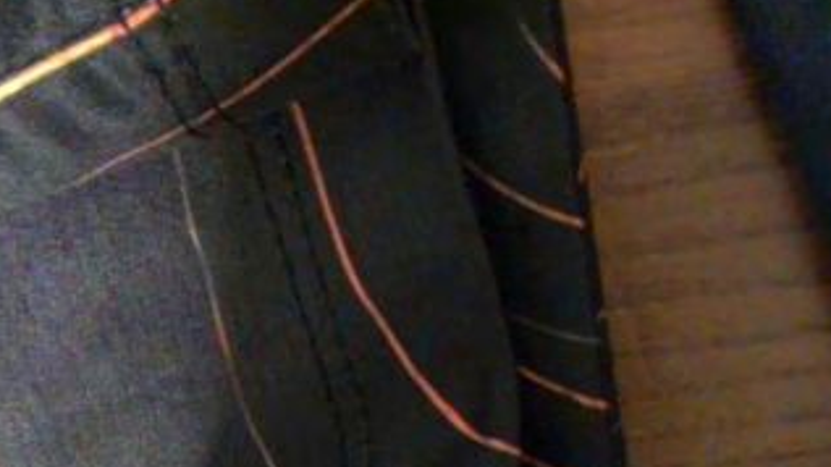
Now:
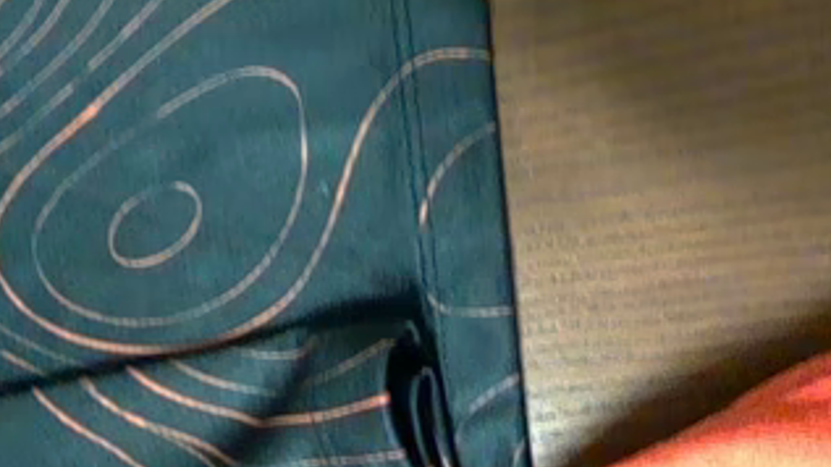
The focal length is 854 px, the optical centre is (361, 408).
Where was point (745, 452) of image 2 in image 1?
out of view
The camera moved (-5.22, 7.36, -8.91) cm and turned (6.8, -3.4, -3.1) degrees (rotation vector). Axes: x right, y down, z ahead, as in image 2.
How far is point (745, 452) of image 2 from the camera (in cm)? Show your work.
Same point in image 1: out of view, so can't triangulate
Depth by eye ≈ 16.7 cm
